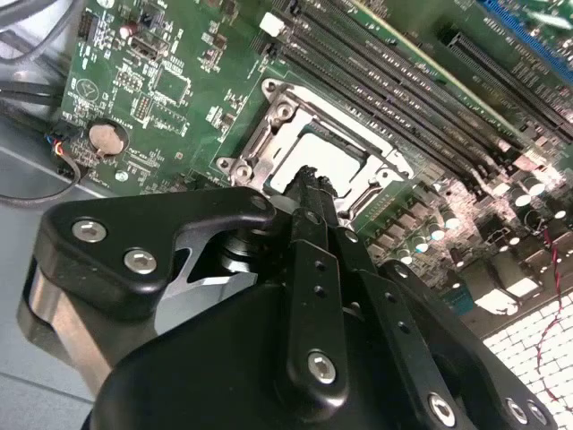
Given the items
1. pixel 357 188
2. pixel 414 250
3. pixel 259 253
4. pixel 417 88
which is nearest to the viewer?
pixel 259 253

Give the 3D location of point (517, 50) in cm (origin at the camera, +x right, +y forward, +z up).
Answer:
(11.1, 16.7, 7.8)

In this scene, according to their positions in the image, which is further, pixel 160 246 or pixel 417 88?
pixel 417 88

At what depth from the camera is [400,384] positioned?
6.7 cm

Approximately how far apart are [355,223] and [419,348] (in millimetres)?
163

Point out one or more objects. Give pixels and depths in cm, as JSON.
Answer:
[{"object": "chip", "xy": [332, 157], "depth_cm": 20.1}]

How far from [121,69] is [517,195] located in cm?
23.6

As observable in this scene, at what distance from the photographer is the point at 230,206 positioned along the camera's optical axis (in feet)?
0.336

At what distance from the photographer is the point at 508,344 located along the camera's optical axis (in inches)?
8.99

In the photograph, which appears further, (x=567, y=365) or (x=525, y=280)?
(x=525, y=280)

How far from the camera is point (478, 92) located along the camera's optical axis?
7.12 inches

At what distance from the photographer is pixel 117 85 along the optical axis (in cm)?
19.4

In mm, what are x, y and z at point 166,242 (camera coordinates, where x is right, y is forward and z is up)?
(-26, 78, -6)

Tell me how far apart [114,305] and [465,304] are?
0.865ft

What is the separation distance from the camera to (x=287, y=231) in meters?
0.116

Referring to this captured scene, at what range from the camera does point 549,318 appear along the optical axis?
214mm

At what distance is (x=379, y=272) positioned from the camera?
11.7 cm

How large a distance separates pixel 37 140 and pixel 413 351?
255mm
